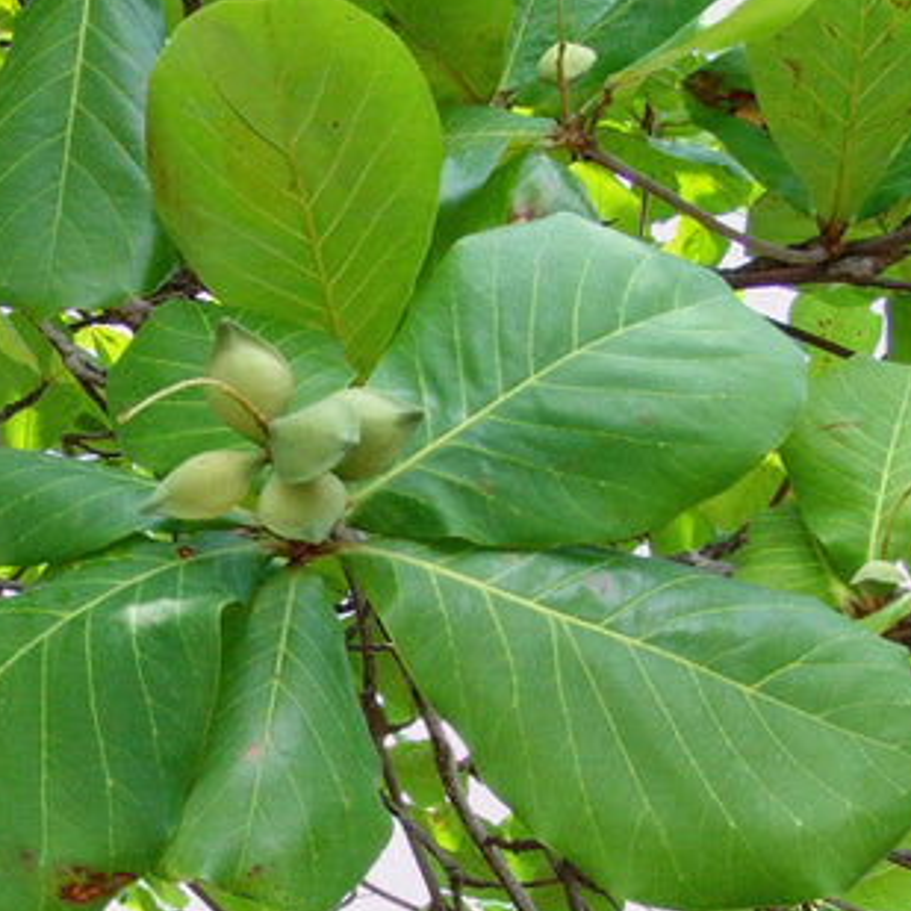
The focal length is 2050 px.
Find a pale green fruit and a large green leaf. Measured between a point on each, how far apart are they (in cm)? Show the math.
Pale green fruit: at (246, 378), depth ≈ 76.0 cm
Large green leaf: at (664, 714), depth ≈ 73.7 cm
Gap across the image ≈ 19.4 cm
Depth gap = 76.0 - 73.7 = 2.3 cm
Total distance = √(gap across the image² + depth gap²) = √(19.4² + 2.3²) = 19.5 cm
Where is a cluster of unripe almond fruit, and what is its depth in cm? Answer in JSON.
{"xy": [281, 443], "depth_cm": 75.2}
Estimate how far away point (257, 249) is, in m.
0.823
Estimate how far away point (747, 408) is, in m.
0.786
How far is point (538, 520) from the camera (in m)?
0.785
